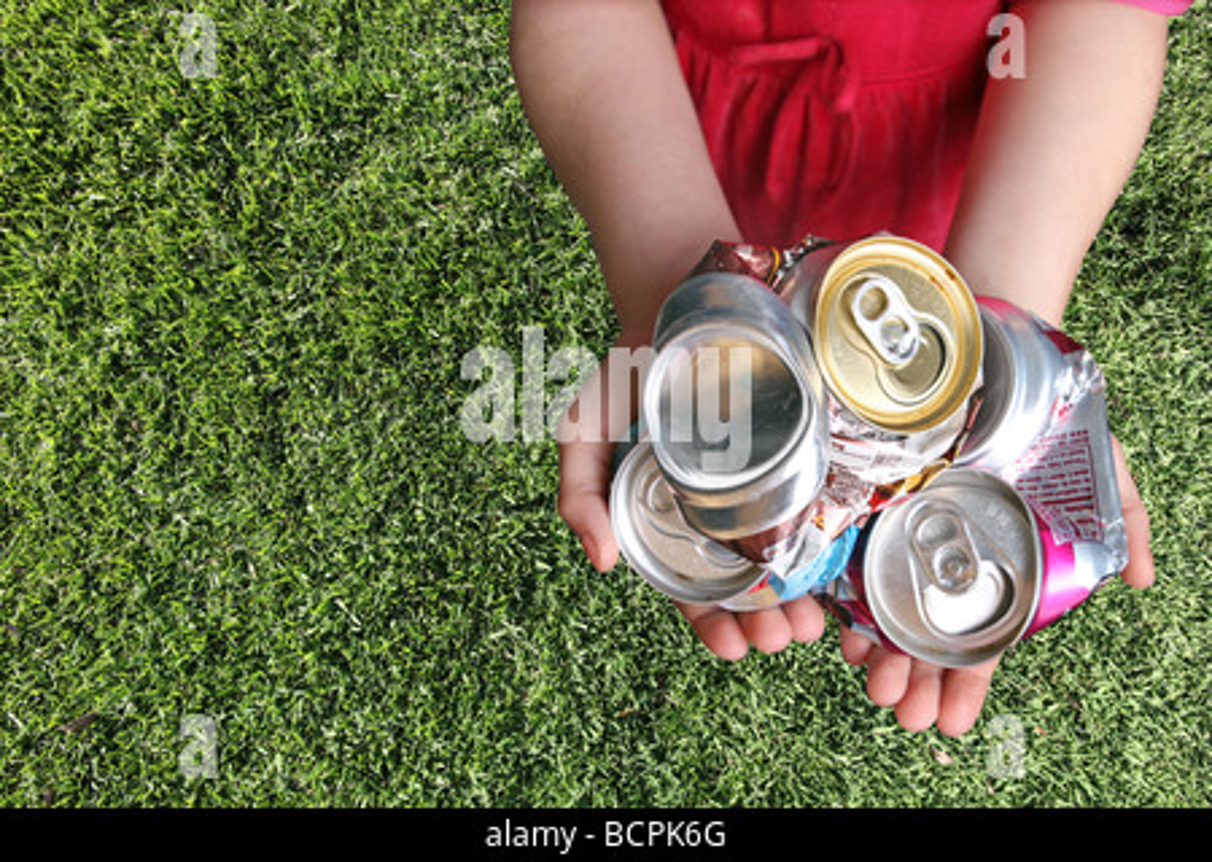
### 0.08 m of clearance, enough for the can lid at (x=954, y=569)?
yes

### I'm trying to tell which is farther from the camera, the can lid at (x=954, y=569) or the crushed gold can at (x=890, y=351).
the can lid

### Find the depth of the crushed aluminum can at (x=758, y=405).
approximately 0.35 m

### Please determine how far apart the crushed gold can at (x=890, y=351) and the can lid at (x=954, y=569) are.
approximately 0.09 m

